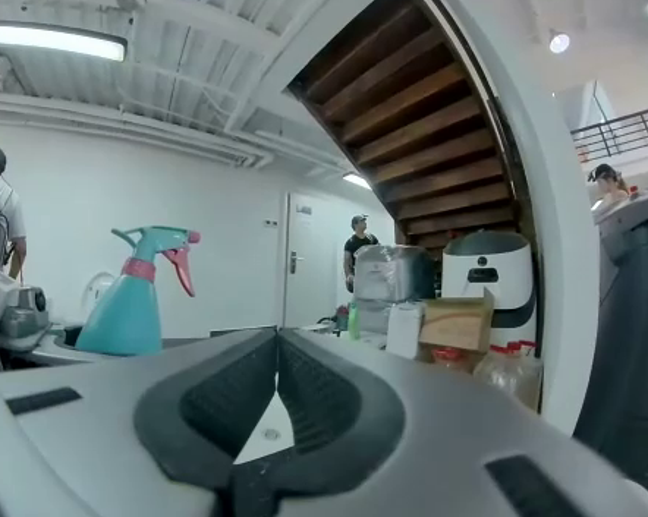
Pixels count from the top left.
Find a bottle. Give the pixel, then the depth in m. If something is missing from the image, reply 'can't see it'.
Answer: 131,296, 0.13 m
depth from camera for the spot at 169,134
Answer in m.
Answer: 1.74
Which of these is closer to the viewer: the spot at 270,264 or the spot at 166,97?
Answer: spot at 166,97
